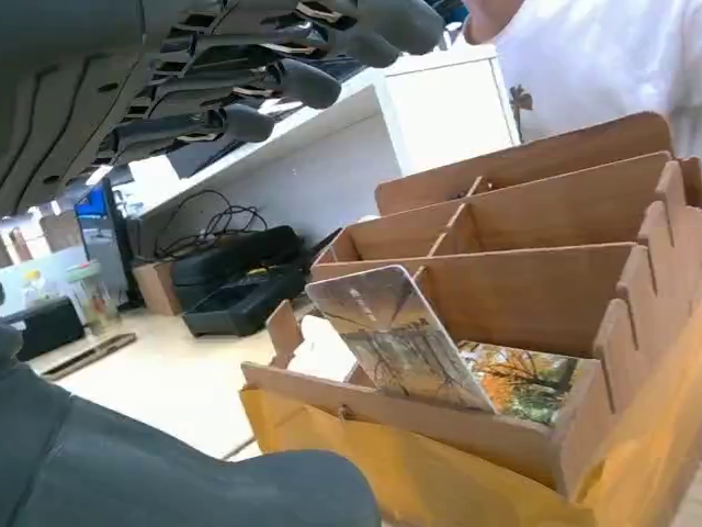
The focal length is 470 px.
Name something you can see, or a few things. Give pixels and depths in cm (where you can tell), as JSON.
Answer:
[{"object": "box", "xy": [564, 286], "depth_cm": 18.3}, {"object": "yellow picture card", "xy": [522, 380]}]

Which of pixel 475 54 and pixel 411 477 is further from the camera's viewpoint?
pixel 475 54

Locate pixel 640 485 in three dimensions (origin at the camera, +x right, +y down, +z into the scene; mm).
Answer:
(91, 70, 149)

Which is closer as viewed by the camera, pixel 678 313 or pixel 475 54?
pixel 678 313

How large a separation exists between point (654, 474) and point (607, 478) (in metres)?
0.038

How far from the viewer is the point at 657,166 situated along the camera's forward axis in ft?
0.626

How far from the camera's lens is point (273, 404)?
0.251 m

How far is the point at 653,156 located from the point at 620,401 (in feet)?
0.342

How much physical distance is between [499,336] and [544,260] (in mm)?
47

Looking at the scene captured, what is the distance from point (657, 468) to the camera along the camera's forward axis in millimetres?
159

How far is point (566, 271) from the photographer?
180 mm

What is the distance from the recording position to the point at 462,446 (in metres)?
0.152

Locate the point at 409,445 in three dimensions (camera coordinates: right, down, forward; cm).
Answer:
(2.1, 6.6, 17.1)

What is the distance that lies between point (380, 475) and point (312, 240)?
2.217 ft

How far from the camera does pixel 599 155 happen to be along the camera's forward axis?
231mm

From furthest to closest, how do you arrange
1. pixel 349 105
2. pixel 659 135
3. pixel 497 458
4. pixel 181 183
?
1. pixel 181 183
2. pixel 349 105
3. pixel 659 135
4. pixel 497 458

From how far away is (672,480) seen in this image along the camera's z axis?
170 millimetres

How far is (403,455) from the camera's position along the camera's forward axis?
0.578 ft
